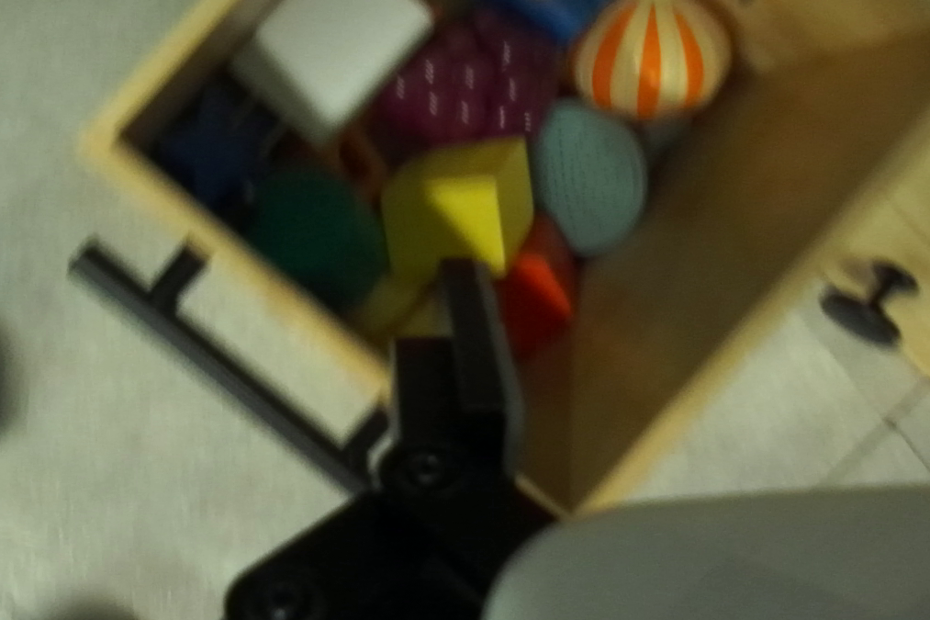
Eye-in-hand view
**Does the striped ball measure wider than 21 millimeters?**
yes

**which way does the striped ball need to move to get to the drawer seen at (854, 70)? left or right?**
right

